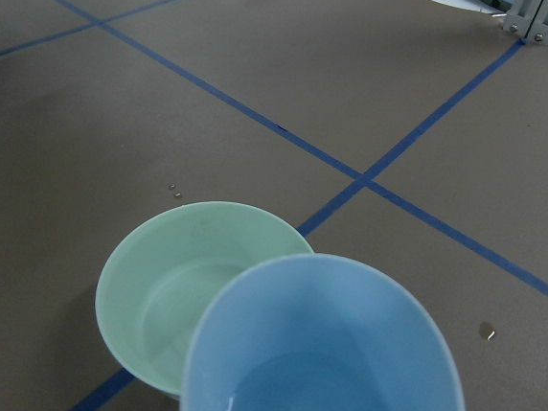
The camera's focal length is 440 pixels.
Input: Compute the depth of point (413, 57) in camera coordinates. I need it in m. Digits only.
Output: 0.519
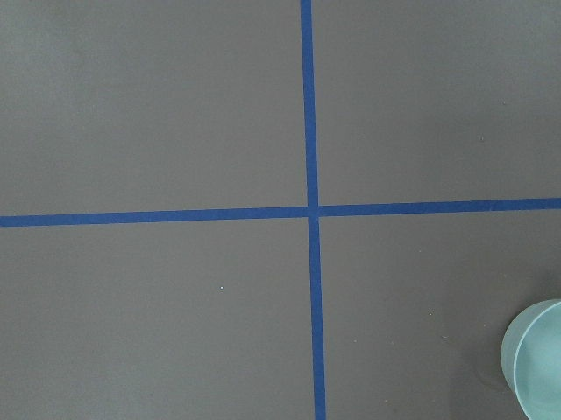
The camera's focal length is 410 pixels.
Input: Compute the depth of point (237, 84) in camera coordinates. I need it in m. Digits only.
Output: 0.384
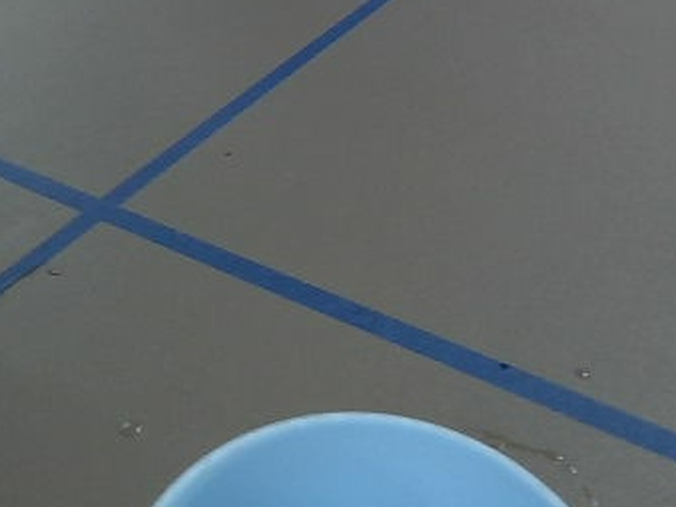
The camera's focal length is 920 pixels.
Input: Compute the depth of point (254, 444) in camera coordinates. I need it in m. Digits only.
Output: 0.156
